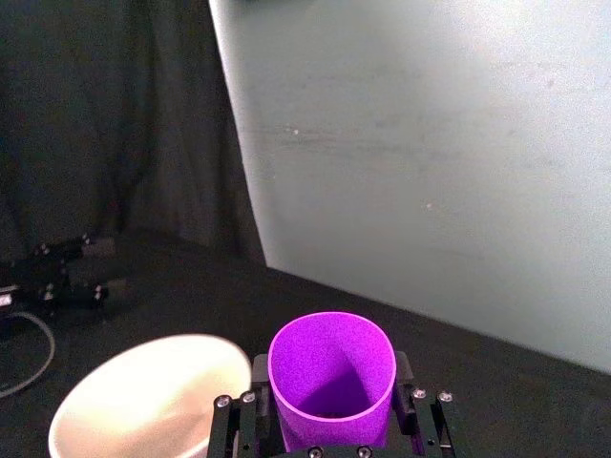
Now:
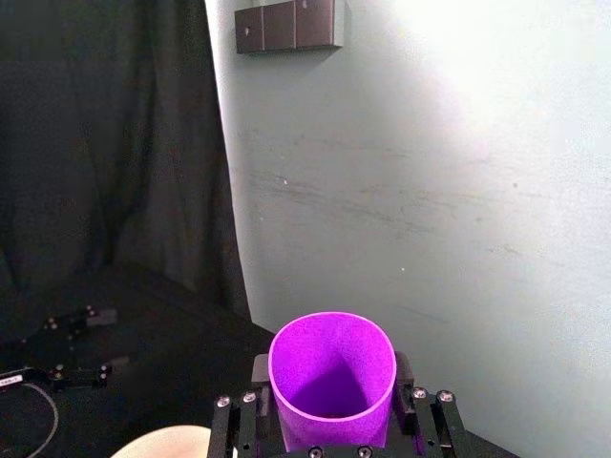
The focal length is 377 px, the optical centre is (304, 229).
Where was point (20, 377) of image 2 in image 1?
[8, 299]
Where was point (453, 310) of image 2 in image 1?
[489, 243]
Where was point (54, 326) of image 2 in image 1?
[46, 252]
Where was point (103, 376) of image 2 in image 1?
[97, 297]
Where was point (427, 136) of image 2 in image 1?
[444, 48]
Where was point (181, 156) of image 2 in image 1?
[187, 114]
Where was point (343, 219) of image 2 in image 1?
[359, 161]
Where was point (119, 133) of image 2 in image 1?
[121, 92]
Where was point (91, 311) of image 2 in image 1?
[86, 240]
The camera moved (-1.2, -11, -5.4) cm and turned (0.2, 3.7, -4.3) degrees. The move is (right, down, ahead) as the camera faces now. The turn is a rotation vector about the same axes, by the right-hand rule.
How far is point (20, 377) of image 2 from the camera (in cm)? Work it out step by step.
Same point in image 1: (8, 299)
Lens distortion: small
Without the rotation = (8, 299) rotated by (-0.2, -3.7, 4.3) degrees = (-39, 280)
Parallax in y = 280 − 377 = -97 px
Pixels from centre = 280 − 229 = 51 px
Depth = (focal length × move down − pixels from centre × move ahead) / parallax = (377 × (-11) − 51 × (-5.4)) / (-97) = (-4147 − (-275.4)) / (-97) = -3871.6 / (-97) = 39.9 cm
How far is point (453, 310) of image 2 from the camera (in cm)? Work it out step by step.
Same point in image 1: (489, 243)
Lens distortion: small
Without the rotation = (489, 243) rotated by (-0.2, -3.7, 4.3) degrees = (458, 256)
Parallax in y = 256 − 310 = -54 px
Pixels from centre = 256 − 229 = 27 px
Depth = (focal length × move down − pixels from centre × move ahead) / parallax = (377 × (-11) − 27 × (-5.4)) / (-54) = (-4147 − (-145.8)) / (-54) = -4001.2 / (-54) = 74.1 cm
